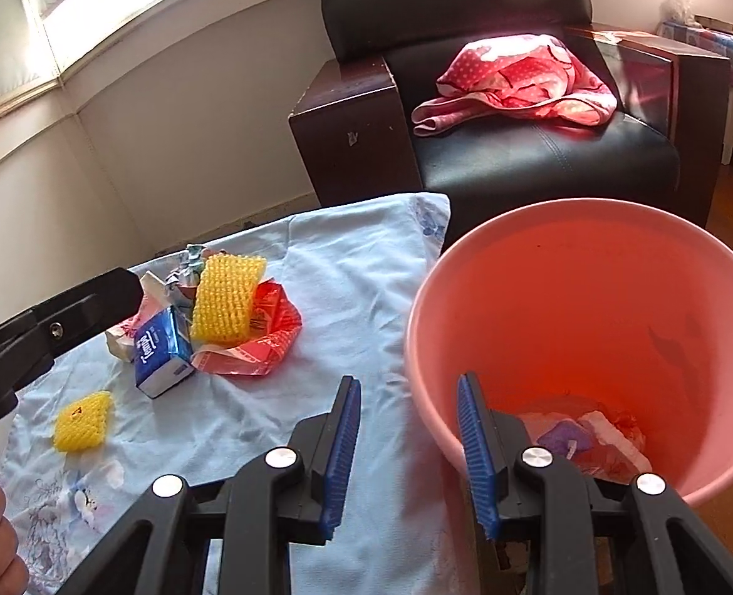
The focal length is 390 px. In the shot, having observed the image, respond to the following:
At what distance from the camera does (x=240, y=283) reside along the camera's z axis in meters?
0.310

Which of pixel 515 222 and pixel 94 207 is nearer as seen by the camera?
pixel 515 222

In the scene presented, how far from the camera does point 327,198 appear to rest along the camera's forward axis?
0.653m

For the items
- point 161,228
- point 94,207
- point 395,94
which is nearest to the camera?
point 395,94

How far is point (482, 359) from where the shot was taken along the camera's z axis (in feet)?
0.950

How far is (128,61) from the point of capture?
0.943 meters

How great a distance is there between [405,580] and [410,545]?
0.71 inches

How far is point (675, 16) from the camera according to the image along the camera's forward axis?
86.9 centimetres

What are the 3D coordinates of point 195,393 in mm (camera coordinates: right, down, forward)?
(-140, 78, 285)

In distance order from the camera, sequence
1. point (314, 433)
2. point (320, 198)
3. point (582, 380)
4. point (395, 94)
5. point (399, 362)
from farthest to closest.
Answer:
point (320, 198)
point (395, 94)
point (582, 380)
point (399, 362)
point (314, 433)

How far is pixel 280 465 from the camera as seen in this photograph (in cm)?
7.9

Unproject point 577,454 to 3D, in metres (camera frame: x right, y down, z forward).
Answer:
(0.175, 0.136, 0.273)

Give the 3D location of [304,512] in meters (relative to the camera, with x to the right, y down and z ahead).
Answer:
(-0.014, 0.044, 0.070)

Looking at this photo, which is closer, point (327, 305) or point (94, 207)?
point (327, 305)

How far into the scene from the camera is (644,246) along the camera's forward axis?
0.229 m

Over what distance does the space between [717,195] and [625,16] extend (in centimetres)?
79.6

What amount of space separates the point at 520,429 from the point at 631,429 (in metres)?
0.306

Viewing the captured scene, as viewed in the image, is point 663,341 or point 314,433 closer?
point 314,433

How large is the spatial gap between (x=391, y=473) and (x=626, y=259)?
229mm

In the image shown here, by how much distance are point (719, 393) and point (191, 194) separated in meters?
1.580

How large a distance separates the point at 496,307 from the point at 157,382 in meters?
0.281

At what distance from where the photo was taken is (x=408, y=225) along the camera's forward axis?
1.106 ft

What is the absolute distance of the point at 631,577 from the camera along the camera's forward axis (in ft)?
0.147
